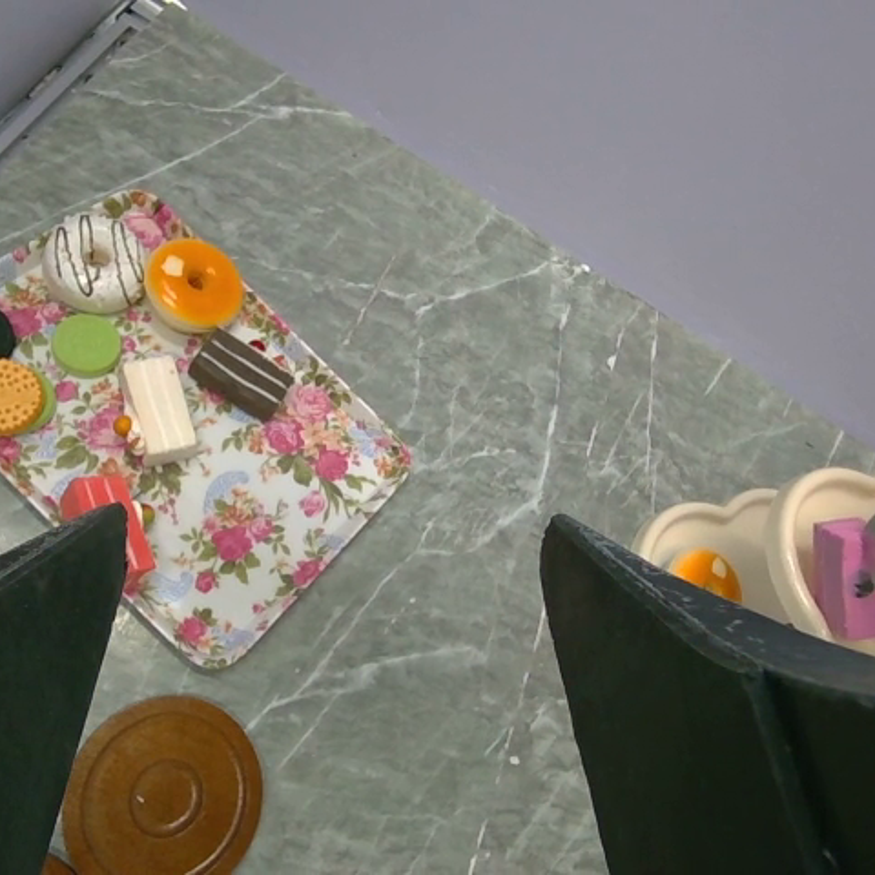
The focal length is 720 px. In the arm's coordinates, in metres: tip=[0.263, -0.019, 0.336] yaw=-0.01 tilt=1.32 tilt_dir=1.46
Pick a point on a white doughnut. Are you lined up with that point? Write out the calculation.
White doughnut: pixel (93, 259)
Spot straight below the gripper: (147, 674)
Gap right in the image: about -0.075 m
Gap up in the image: about 0.268 m
Image right, in the arm's axes = (cos(yaw), sin(yaw)) = (cos(-0.01), sin(-0.01)) = (1.000, -0.010)
Image up, in the arm's axes = (-sin(yaw), cos(yaw)) = (0.010, 1.000)
Move = gap right * image right + gap up * image up = -0.075 * (1.000, -0.010) + 0.268 * (0.010, 1.000) = (-0.072, 0.269) m
Goal = tip + move = (0.263, -0.019) + (-0.072, 0.269) = (0.191, 0.250) m
Length of the move = sqrt((-0.072)^2 + 0.269^2) = 0.278 m
Lined up (within 0.02 m)? 0.278 >= 0.02, so no
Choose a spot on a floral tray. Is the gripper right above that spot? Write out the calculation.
Floral tray: pixel (256, 514)
Spot straight below the gripper: (147, 674)
Gap right in the image: about 0.056 m
Gap up in the image: about 0.106 m
Image right, in the arm's axes = (cos(yaw), sin(yaw)) = (cos(-0.01), sin(-0.01)) = (1.000, -0.010)
Image up, in the arm's axes = (-sin(yaw), cos(yaw)) = (0.010, 1.000)
Move = gap right * image right + gap up * image up = 0.056 * (1.000, -0.010) + 0.106 * (0.010, 1.000) = (0.057, 0.105) m
Goal = tip + move = (0.263, -0.019) + (0.057, 0.105) = (0.320, 0.086) m
Length of the move = sqrt(0.057^2 + 0.105^2) = 0.119 m
Lined up (within 0.02 m)? 0.119 >= 0.02, so no
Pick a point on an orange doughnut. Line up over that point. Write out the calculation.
Orange doughnut: pixel (194, 287)
Spot straight below the gripper: (147, 674)
Gap right in the image: about -0.006 m, ignoring height (the point only appears right of the landing spot because of the viewpoint)
Gap up in the image: about 0.260 m
Image right, in the arm's axes = (cos(yaw), sin(yaw)) = (cos(-0.01), sin(-0.01)) = (1.000, -0.010)
Image up, in the arm's axes = (-sin(yaw), cos(yaw)) = (0.010, 1.000)
Move = gap right * image right + gap up * image up = -0.006 * (1.000, -0.010) + 0.260 * (0.010, 1.000) = (-0.003, 0.260) m
Goal = tip + move = (0.263, -0.019) + (-0.003, 0.260) = (0.260, 0.241) m
Length of the move = sqrt((-0.003)^2 + 0.260^2) = 0.260 m
Lined up before the move (within 0.02 m)? 0.260 >= 0.02, so no
